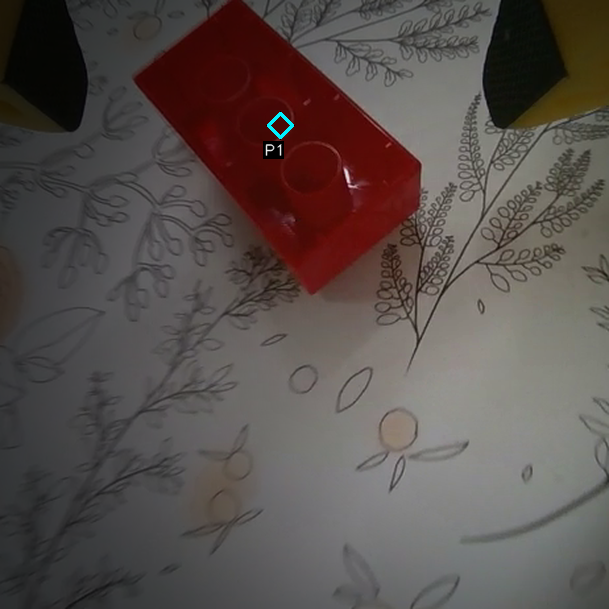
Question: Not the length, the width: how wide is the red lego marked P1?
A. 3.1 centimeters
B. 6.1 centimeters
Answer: A

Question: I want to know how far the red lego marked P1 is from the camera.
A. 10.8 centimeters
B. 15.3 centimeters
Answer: A

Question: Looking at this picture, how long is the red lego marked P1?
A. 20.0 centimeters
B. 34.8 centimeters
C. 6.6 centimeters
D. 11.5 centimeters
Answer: C

